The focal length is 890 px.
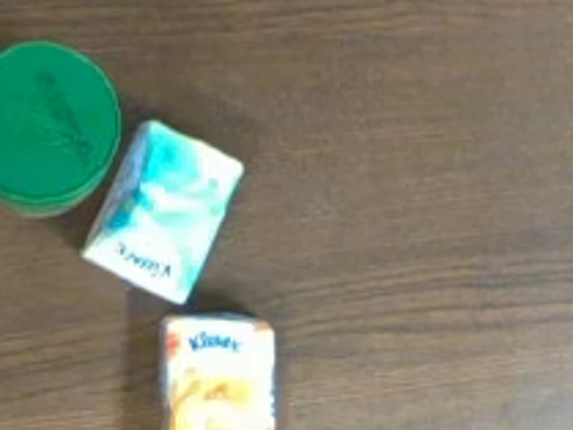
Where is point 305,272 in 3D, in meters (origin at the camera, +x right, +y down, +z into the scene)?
(0.008, 0.029, 0.466)

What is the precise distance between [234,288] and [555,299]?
0.592 feet

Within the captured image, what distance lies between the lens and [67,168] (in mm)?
355

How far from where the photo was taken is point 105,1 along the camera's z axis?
0.448 m

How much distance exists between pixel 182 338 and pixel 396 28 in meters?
0.207

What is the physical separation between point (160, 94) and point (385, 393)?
19.3 cm

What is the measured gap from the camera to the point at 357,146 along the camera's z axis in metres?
0.481

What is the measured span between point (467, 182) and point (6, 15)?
260 millimetres

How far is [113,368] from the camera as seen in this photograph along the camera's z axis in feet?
1.426

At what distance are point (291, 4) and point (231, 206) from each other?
0.116 m

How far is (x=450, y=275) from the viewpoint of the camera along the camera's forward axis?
1.606 ft

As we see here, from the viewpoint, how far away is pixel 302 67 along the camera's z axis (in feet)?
1.560

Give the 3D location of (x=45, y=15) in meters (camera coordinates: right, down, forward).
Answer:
(-0.123, -0.102, 0.438)

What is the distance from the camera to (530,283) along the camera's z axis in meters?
0.503

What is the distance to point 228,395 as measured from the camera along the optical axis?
1.394 ft

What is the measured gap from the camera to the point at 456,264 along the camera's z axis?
49.1 cm

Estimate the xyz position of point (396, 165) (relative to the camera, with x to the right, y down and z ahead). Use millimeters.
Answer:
(58, -27, 486)
